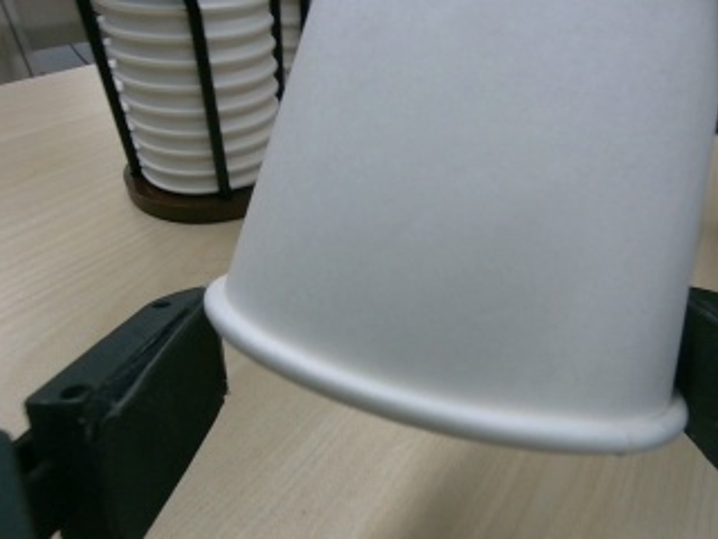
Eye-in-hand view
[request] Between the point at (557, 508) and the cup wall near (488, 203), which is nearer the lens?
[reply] The cup wall near (488, 203)
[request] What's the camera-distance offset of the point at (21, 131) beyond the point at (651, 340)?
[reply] 12.7 inches
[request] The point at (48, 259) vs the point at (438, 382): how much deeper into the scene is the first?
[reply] 8.0 inches
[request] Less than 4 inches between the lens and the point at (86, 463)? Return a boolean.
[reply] True
